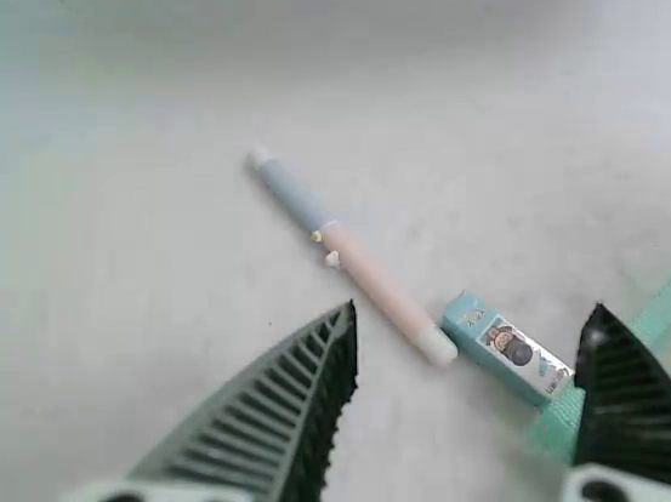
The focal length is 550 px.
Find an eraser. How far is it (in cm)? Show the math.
Location: (498, 344)
Endpoints: (446, 306), (559, 392)
Size in the image = √((559 − 446)² + (392 − 306)²) = 142 px
Actual size ≈ 4.9 cm
Distance from the camera = focal length × actual size / size in the image = 550 × 4.9 / 142 = 19.0 cm
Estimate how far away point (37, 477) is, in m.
0.19
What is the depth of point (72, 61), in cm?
30.9
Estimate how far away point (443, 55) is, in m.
0.31
